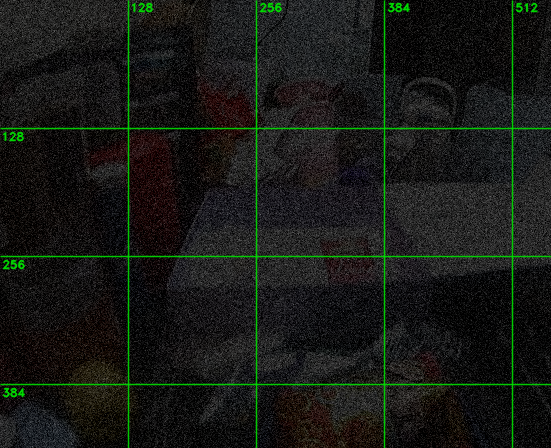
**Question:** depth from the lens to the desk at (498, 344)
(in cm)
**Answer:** about 30.4 cm

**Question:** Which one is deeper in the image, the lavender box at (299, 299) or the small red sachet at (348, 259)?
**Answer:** the small red sachet

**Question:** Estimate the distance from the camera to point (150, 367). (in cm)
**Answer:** about 30.8 cm

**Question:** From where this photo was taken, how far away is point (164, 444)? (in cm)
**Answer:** about 23.7 cm

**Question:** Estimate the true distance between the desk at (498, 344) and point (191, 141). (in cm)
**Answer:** about 42.4 cm

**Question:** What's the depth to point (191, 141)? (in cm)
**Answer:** about 49.6 cm

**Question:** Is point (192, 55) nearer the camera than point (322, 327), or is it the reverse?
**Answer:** point (322, 327)

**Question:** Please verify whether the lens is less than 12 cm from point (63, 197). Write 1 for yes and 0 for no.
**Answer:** 0

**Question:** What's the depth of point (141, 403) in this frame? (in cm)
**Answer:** about 27.2 cm

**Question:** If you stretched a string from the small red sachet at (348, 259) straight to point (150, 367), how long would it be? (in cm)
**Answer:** about 23.6 cm

